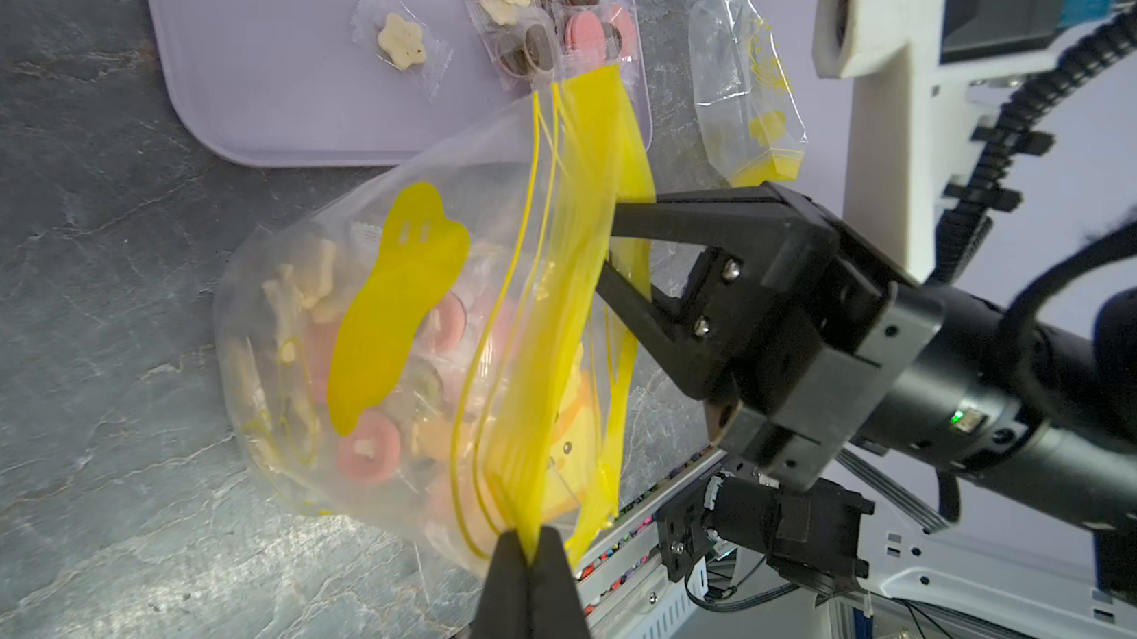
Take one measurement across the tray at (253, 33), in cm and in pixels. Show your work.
Actual size ~ 18.6 cm
Opposite edges: (155, 28), (473, 28)
Size in pixels = 473 - 155 = 318 px
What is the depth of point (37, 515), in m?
0.188
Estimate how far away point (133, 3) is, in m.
0.212
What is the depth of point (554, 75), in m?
0.350
